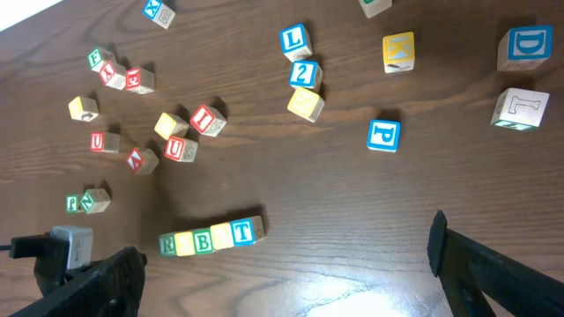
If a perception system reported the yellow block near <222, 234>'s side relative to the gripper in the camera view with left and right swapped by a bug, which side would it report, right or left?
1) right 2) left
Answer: 1) right
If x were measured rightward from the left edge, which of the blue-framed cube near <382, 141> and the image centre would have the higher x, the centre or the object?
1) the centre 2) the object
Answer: 2) the object
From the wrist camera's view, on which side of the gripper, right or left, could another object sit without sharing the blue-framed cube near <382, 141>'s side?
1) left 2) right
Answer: 1) left
